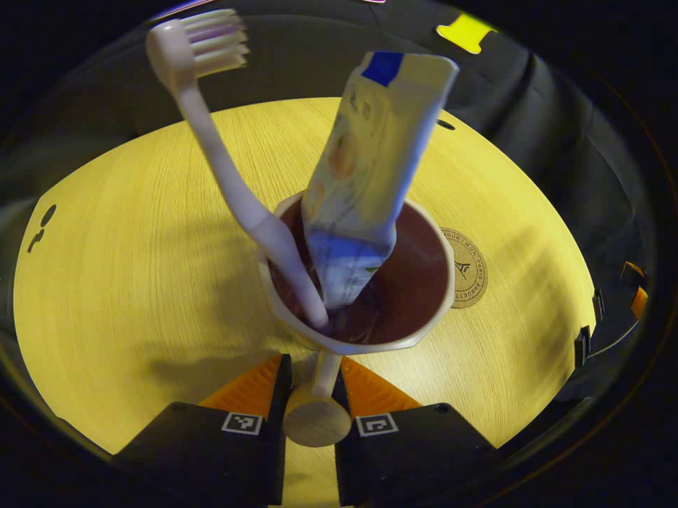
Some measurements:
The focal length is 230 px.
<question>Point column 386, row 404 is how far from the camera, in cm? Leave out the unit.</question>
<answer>7.7</answer>
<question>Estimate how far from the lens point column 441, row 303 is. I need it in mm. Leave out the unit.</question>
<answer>82</answer>
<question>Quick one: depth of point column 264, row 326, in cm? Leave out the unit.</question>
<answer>15.2</answer>
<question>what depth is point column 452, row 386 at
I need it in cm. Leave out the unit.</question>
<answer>14.8</answer>
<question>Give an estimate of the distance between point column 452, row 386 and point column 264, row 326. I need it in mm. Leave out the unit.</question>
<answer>173</answer>
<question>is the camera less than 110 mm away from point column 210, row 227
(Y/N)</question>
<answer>N</answer>
